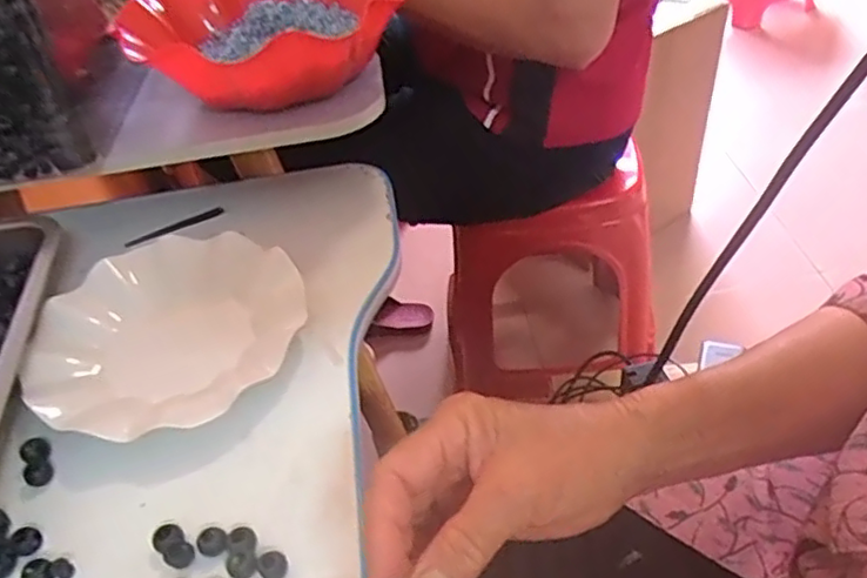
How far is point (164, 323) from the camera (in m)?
0.468
